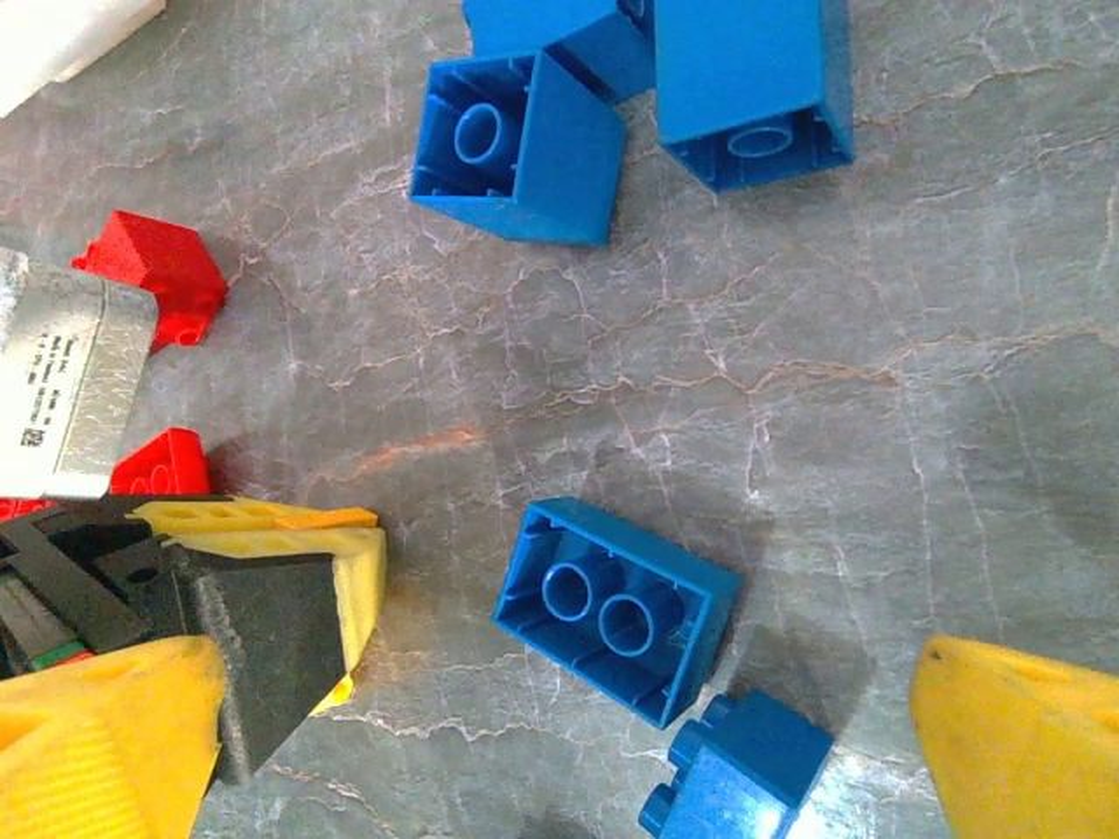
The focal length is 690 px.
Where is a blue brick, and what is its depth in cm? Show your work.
Location: (623, 607)
Endpoints: (513, 559), (712, 658)
Span in the image = √((712 − 513)² + (658 − 559)²) = 222 px
Physical span ≈ 5.0 cm
Distance from the camera = focal length × physical span / span in the image = 690 × 5.0 / 222 = 15.5 cm
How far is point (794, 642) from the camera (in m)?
0.148
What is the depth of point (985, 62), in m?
0.133
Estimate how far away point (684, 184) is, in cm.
16.6
